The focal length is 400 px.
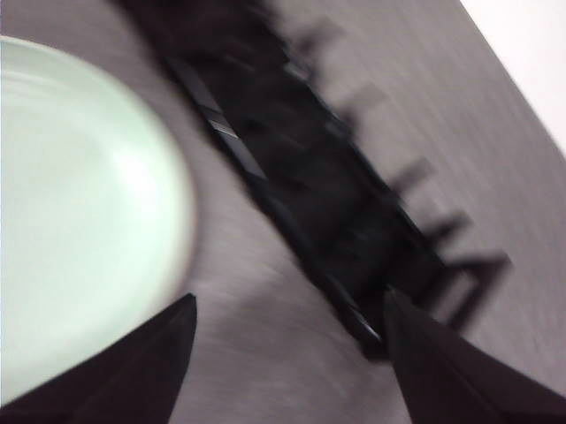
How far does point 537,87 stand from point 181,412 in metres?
0.590

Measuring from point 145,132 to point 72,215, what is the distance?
7.1 cm

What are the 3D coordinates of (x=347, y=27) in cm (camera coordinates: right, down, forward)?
(6.1, -19.5, 42.7)

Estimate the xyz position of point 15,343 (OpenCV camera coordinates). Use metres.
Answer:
(-0.153, 0.074, 0.222)

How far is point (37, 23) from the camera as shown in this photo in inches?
10.85

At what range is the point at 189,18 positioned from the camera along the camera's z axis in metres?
0.319

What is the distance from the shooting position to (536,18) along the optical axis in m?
0.508

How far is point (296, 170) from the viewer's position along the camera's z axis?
1.035ft

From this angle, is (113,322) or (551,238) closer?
(113,322)

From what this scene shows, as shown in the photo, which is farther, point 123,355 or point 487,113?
point 487,113

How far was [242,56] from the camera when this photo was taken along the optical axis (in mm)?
331

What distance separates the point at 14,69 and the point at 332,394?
317mm

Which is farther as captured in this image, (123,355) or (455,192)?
(455,192)

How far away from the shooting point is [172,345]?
0.101 meters

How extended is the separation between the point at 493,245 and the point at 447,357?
0.405 metres

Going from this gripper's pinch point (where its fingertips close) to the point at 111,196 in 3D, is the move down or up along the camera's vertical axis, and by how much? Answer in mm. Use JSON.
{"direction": "up", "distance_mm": 39}

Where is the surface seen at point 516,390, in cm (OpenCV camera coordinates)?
(4.0, 3.2, 7.1)

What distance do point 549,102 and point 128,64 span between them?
1.783 feet

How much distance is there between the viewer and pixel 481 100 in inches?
20.03

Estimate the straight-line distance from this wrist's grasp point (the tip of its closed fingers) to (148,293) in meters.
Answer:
0.159

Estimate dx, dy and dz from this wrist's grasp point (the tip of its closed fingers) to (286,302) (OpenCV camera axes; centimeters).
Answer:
(-0.3, 4.1, 18.4)

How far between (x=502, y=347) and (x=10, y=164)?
446mm

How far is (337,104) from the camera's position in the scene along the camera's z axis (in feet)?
1.279

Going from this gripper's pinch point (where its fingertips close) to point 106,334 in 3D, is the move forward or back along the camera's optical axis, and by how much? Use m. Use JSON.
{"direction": "forward", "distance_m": 0.119}

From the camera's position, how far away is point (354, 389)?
313 millimetres

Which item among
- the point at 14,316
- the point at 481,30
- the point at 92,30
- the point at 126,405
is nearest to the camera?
the point at 126,405

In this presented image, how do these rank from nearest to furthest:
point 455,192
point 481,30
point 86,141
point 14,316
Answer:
point 14,316, point 86,141, point 455,192, point 481,30
